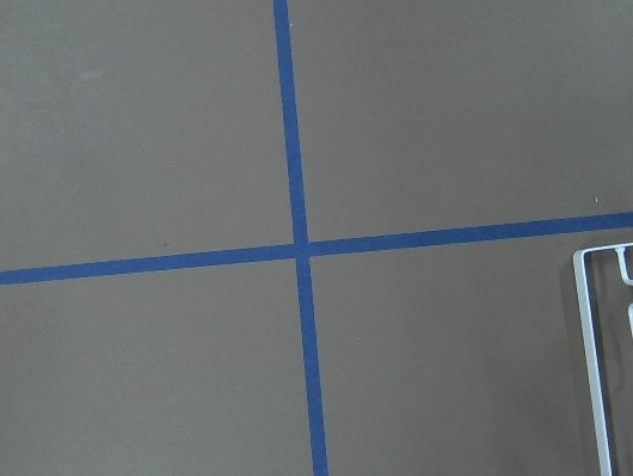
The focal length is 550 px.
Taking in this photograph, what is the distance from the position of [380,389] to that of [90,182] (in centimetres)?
25.5

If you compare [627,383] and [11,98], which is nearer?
[627,383]

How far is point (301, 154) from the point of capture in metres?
0.392

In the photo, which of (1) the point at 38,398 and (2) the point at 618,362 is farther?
(1) the point at 38,398

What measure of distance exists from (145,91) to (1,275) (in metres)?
0.171

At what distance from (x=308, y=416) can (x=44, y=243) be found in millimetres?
229

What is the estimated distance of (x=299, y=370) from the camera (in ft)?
1.253

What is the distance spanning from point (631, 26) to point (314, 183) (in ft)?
0.780

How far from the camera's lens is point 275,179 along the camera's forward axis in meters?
0.392

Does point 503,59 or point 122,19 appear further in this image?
point 122,19

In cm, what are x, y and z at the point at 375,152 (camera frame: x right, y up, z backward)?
(4.1, 5.9, -38.8)

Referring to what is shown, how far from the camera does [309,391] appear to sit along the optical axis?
1.247 ft

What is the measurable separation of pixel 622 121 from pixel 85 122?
0.376 meters

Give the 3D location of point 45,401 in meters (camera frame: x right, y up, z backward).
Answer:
(-0.195, -0.118, -0.394)

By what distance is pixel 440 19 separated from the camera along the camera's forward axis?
39.0 cm

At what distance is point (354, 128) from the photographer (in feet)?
1.280

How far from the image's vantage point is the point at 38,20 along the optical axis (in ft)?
1.362

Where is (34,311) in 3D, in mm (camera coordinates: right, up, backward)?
(-206, -54, -400)

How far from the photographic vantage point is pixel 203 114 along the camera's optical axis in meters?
0.400

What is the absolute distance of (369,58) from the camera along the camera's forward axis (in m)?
0.392

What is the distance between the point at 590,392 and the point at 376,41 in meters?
0.278
